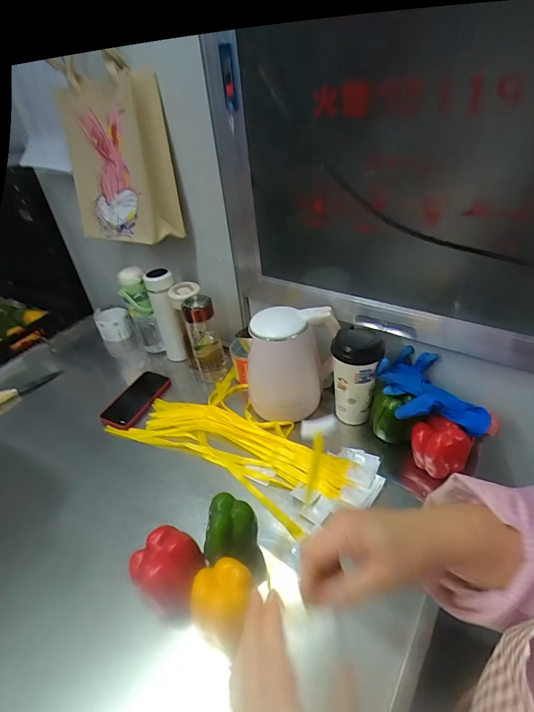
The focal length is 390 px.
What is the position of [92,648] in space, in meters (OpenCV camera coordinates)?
(-0.228, 0.381, 0.503)

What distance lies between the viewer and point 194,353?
2.840ft

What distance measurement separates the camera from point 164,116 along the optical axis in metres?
0.72

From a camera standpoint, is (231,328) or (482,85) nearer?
(482,85)

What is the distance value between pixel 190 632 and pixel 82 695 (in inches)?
5.44

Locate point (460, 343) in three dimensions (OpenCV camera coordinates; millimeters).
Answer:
(315, -21, 627)

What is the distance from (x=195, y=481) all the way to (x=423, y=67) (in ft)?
2.19

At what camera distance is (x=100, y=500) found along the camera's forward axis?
25.73 inches

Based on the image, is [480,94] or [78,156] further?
[78,156]

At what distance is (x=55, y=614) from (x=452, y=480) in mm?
549

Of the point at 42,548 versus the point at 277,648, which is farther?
the point at 42,548

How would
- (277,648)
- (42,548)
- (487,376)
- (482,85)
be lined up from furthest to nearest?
(487,376)
(42,548)
(482,85)
(277,648)

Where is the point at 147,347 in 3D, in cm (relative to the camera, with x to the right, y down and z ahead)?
(-30.4, -2.0, 98.4)

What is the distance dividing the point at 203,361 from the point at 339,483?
39.9 cm

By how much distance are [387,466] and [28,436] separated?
0.74 meters

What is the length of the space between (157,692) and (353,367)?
0.51 meters

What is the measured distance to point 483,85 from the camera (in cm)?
42.7

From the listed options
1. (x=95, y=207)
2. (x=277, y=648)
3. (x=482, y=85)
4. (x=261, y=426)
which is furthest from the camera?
(x=95, y=207)

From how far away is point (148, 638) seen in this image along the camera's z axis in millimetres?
505

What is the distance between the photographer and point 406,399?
657 millimetres

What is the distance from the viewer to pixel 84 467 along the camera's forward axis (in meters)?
0.71

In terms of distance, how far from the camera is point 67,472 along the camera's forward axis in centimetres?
70.4

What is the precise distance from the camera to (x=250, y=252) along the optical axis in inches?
30.86
